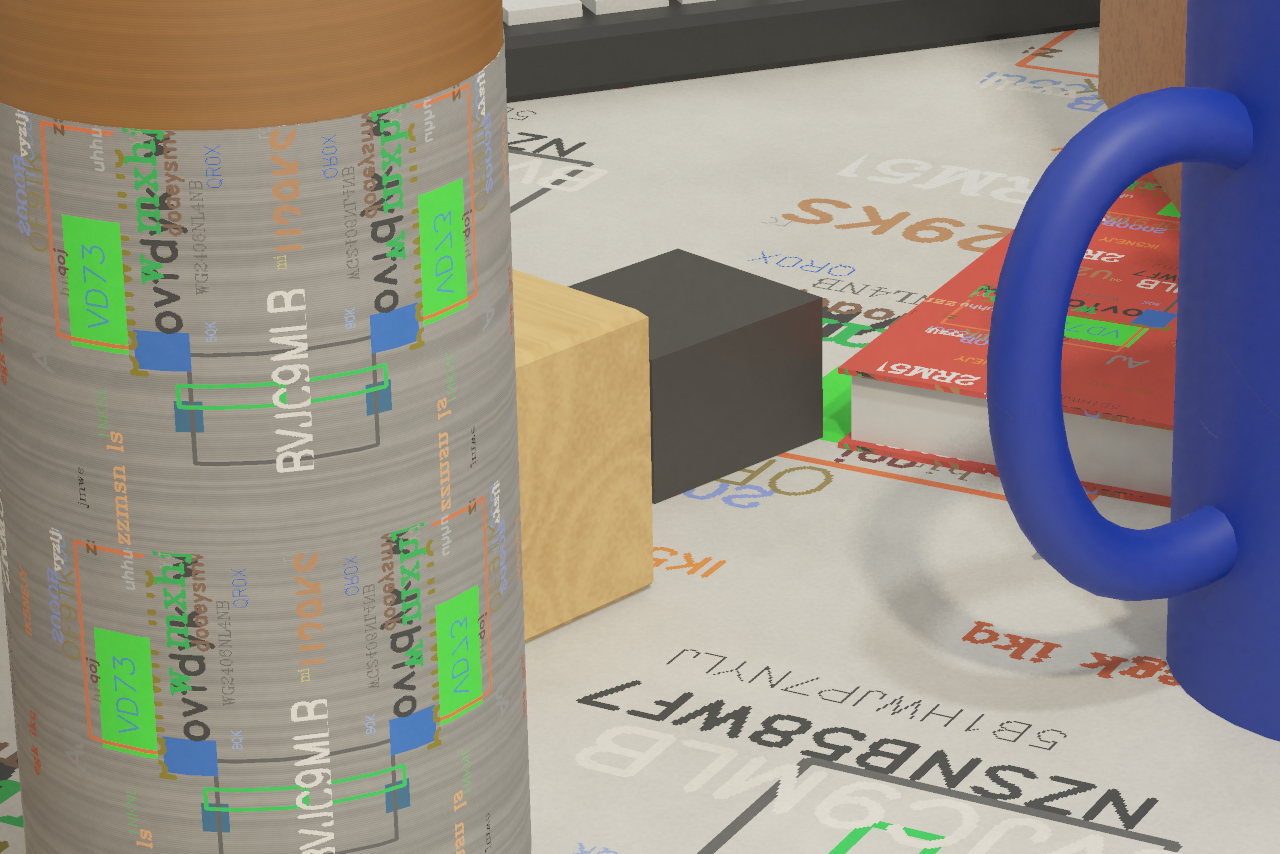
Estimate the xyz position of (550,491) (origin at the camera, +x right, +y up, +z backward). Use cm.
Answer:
(-1.3, -0.9, -59.4)

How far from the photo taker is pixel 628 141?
81.4 centimetres

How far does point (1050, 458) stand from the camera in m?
0.541

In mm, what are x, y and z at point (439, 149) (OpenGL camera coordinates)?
(-22, 31, -456)

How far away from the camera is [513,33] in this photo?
0.835 m

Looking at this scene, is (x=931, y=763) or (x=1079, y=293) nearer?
(x=931, y=763)

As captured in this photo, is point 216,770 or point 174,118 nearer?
point 174,118

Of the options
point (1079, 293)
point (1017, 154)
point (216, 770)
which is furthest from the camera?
point (1017, 154)

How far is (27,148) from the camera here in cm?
45.2

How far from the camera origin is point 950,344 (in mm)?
670

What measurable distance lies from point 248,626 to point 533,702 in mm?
122

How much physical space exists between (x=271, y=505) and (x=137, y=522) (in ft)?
0.051

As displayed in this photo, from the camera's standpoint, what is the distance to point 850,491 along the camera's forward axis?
0.650 meters

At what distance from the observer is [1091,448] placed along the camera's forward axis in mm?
646

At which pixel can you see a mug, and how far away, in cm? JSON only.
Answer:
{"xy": [1213, 364], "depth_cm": 55.8}

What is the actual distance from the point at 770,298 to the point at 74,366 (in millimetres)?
220

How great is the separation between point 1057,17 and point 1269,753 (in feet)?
1.103

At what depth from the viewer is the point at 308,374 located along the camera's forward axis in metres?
0.455
